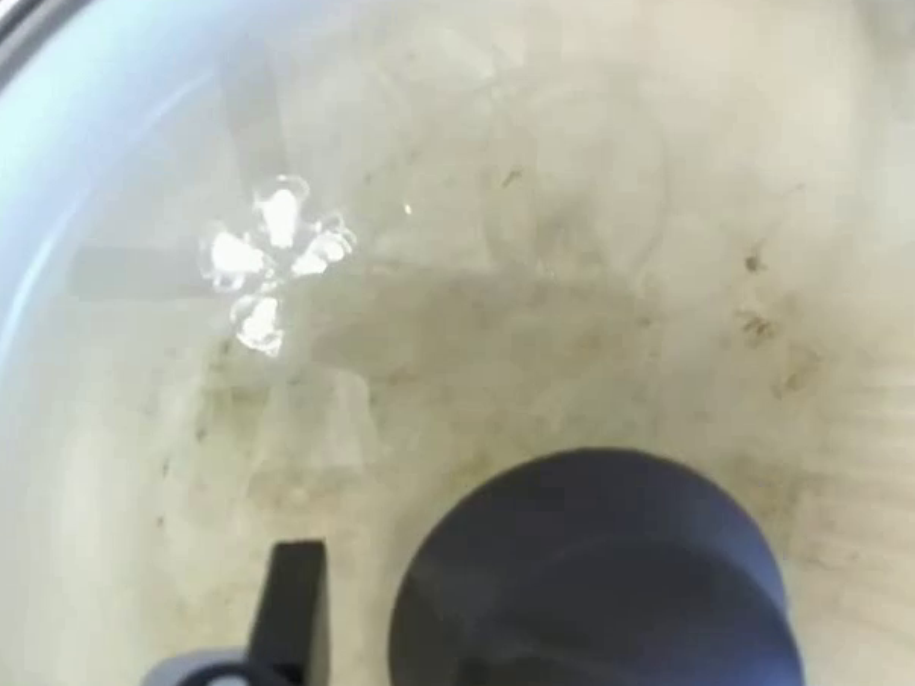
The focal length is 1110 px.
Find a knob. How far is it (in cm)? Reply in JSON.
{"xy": [586, 612], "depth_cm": 16.0}
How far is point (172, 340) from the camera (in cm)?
25.5
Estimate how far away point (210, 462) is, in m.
0.264
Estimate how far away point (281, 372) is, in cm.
26.0
